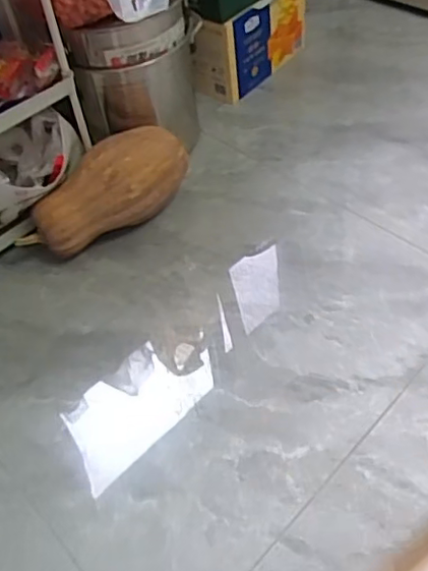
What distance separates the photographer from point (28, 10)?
3.458ft

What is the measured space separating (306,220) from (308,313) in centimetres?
22.7

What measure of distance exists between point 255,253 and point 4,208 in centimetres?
47.8

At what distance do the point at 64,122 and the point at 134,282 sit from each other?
0.342 meters

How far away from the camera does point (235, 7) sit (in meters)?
1.365

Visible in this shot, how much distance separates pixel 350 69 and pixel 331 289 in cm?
71.1

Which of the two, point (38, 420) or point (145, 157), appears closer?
point (38, 420)

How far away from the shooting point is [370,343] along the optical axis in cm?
109.6

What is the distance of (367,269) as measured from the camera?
118.9cm

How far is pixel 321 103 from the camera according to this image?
1.513 m

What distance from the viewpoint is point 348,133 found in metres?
1.428

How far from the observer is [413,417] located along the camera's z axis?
1.009 metres

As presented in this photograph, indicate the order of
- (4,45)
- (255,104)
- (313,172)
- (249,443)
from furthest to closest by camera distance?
(255,104) > (313,172) > (4,45) > (249,443)

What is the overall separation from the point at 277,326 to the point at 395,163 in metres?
0.495

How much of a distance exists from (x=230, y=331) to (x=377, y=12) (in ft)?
3.711

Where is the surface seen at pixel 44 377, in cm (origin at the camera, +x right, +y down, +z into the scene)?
(-29.3, 15.3, 113.5)

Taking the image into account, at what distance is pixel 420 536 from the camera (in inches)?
34.25

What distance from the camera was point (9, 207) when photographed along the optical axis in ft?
3.828

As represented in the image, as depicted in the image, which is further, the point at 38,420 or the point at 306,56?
the point at 306,56

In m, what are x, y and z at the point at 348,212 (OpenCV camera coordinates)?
(0.272, -0.151, 1.281)

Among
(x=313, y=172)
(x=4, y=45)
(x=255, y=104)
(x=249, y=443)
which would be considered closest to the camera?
(x=249, y=443)

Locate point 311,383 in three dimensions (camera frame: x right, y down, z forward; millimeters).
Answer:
(158, 153, 1062)

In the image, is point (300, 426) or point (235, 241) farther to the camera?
point (235, 241)
